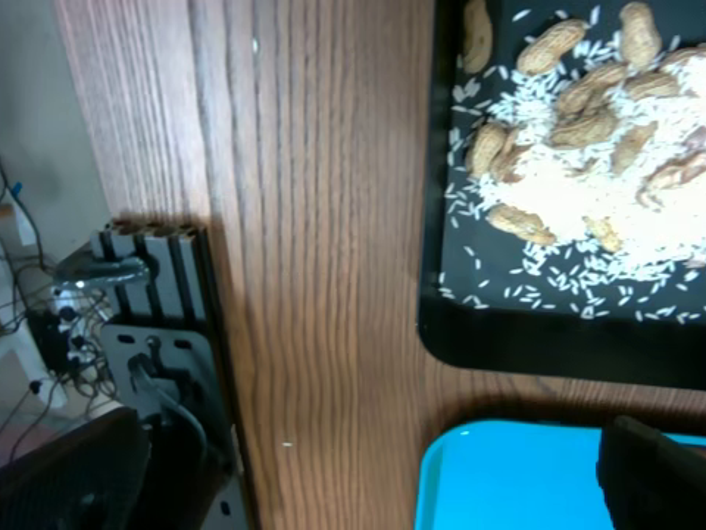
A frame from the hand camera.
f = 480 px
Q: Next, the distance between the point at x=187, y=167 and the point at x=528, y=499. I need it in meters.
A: 0.302 m
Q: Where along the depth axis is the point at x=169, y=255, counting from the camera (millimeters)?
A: 258 mm
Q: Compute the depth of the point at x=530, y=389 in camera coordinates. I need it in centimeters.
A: 28.0 cm
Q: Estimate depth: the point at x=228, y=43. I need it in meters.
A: 0.220 m
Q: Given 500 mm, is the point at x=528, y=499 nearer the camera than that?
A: yes
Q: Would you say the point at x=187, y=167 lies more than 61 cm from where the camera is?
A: no
